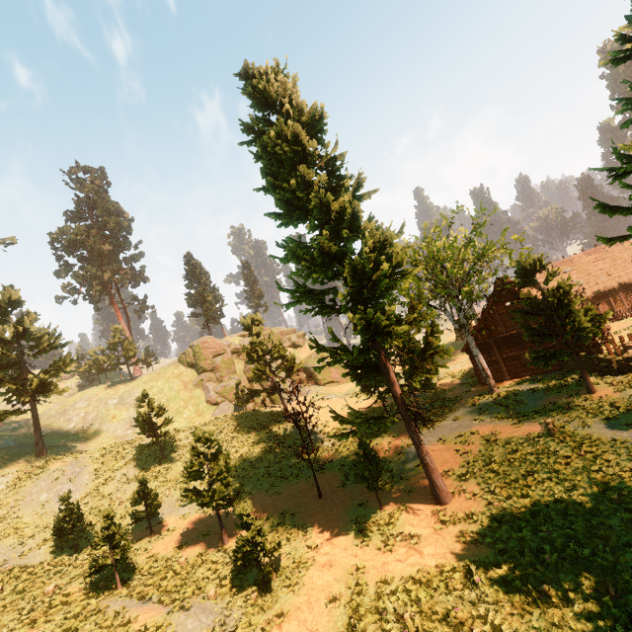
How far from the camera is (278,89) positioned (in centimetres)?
1611

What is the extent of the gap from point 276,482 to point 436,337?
603 inches

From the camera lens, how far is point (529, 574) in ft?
33.9

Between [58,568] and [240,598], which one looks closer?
[240,598]

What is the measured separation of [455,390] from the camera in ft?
94.2

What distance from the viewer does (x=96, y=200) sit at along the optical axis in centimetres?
5891

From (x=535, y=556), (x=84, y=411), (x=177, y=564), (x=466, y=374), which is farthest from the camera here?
(x=84, y=411)

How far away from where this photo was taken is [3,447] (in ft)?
106

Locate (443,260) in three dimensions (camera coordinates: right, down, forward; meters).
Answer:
(9.05, -3.95, 22.36)

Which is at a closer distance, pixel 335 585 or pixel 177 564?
pixel 335 585

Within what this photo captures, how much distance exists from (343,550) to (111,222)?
211ft

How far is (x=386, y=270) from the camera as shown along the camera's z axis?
13094 millimetres

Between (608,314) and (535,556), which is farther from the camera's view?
(608,314)

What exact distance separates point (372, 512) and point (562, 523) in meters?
8.38

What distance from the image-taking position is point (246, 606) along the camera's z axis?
1259 cm

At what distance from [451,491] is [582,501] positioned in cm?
527

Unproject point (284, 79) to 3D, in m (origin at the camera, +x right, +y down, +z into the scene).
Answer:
(-1.61, -12.26, 16.38)

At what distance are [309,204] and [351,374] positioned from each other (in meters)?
10.1

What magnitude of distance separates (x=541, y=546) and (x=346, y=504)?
9743mm

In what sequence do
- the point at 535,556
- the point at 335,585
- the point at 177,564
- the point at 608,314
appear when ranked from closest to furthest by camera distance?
the point at 535,556, the point at 335,585, the point at 177,564, the point at 608,314

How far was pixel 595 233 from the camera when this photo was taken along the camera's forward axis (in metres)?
79.8

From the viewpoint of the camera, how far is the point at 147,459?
2786 cm

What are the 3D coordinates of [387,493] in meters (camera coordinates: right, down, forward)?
(4.04, 10.01, 17.84)
